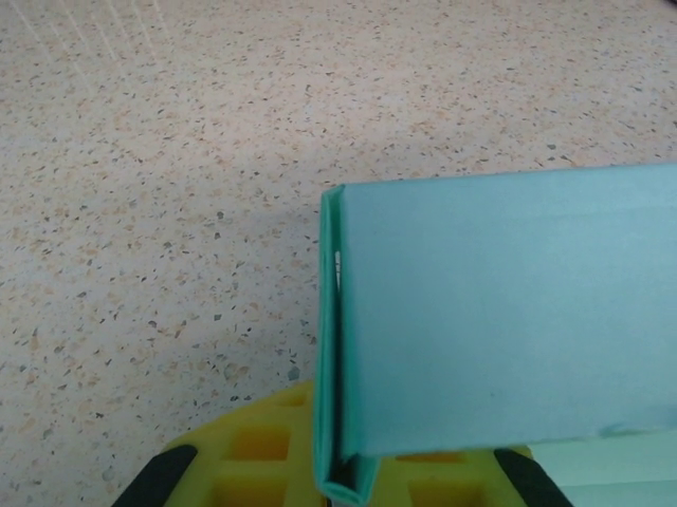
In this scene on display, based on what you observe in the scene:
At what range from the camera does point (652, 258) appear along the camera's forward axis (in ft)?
0.20

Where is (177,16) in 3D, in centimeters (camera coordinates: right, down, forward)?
(-11.8, -17.3, 29.7)

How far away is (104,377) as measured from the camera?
0.15m

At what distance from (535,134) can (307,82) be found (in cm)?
13.3

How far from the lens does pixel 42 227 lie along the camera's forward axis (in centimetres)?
19.2

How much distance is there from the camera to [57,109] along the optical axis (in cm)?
24.2

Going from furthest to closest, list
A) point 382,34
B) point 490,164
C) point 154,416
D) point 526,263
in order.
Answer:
1. point 382,34
2. point 490,164
3. point 154,416
4. point 526,263

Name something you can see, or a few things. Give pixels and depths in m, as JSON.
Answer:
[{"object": "paper box", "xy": [508, 317], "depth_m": 0.058}]

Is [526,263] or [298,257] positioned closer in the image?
[526,263]

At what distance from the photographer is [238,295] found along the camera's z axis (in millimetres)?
169

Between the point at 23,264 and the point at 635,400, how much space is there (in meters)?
0.22

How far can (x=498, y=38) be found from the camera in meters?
0.27

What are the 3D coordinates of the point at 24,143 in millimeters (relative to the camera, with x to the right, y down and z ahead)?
(-174, -61, 226)

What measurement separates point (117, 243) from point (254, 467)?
0.522 ft

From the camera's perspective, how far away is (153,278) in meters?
0.17

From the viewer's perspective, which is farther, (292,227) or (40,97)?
(40,97)

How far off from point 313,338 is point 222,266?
0.05 meters

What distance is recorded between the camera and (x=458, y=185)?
6.7cm
